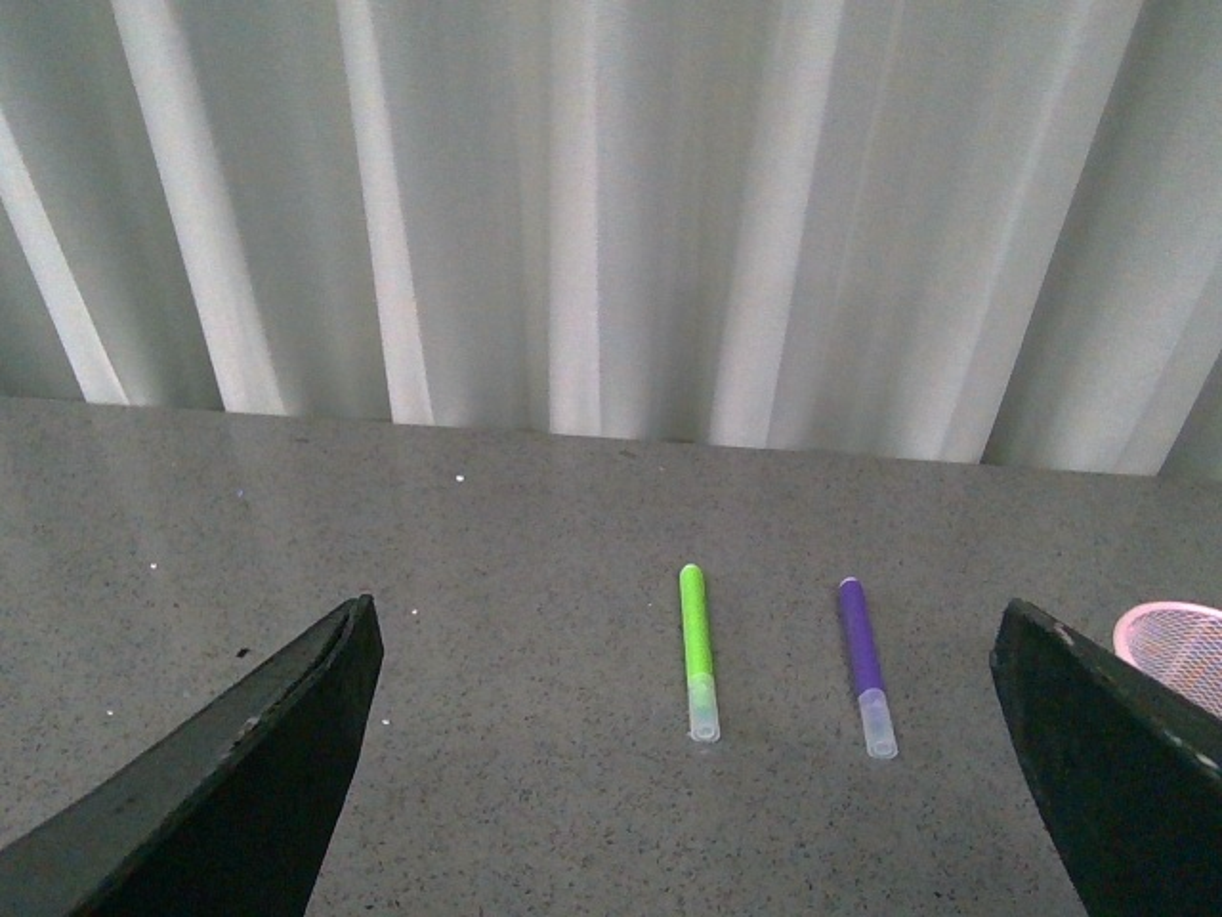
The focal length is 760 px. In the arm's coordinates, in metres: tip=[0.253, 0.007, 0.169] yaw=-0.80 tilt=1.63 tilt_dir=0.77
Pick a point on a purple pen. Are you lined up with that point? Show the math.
Purple pen: at (863, 661)
Spot straight below the gripper: below the picture
Offset right in the picture ≈ 0.148 m
Offset up in the picture ≈ 0.270 m
Picture right, in the arm's axes = (cos(yaw), sin(yaw)) = (cos(-0.80), sin(-0.80)) = (0.697, -0.717)
Picture up, in the arm's axes = (-sin(yaw), cos(yaw)) = (0.717, 0.697)
Move = offset right × picture right + offset up × picture up = 0.148 × (0.697, -0.717) + 0.270 × (0.717, 0.697) = (0.297, 0.082) m
New position = tip + move = (0.253, 0.007) + (0.297, 0.082) = (0.550, 0.089) m
Length of the move = √(0.297² + 0.082²) = 0.308 m
Lined up (within 0.02 m)? 0.308 ≥ 0.02, so no
